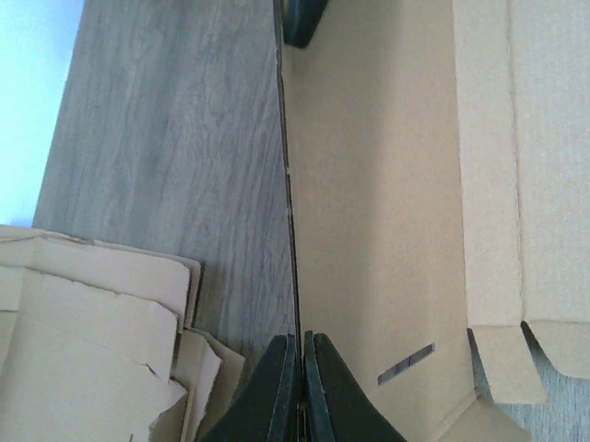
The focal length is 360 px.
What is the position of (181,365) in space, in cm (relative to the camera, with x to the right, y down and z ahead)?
(-10.1, 12.2, 30.9)

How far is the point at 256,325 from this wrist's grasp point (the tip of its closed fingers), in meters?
0.203

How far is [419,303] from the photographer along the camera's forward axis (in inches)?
6.53

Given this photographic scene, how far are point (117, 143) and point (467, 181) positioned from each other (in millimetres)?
397

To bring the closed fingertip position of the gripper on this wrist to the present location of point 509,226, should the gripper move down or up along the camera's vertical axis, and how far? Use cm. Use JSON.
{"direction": "up", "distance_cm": 3.3}

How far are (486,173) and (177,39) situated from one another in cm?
37.5

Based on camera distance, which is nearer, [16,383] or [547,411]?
[547,411]

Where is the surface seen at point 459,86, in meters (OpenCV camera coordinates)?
(0.089, -0.076, 0.198)

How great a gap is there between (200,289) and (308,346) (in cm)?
26.2

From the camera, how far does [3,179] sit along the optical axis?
49.5cm

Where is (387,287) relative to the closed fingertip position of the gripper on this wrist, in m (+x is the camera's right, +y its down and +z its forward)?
(0.036, -0.009, 0.052)

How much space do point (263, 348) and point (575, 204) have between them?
0.738 ft

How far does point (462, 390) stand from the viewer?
193 millimetres

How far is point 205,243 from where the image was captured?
0.334 m

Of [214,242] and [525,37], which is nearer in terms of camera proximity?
[525,37]

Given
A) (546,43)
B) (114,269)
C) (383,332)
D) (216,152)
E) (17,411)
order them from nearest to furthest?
(383,332) < (546,43) < (216,152) < (114,269) < (17,411)

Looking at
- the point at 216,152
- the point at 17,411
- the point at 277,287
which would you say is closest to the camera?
the point at 277,287

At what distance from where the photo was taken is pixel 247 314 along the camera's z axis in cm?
29.6

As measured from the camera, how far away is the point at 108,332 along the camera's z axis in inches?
14.28

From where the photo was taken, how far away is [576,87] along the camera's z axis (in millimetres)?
183

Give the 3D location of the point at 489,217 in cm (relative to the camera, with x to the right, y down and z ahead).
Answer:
(10.8, -0.4, 20.4)

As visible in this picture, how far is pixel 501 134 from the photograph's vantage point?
19.9 cm

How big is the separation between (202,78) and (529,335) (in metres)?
0.365

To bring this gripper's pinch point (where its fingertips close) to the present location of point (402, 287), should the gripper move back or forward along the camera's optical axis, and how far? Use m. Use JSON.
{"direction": "forward", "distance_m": 0.061}

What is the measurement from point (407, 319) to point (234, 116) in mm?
263

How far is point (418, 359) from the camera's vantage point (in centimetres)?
16.1

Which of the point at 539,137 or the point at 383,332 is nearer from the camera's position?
the point at 383,332
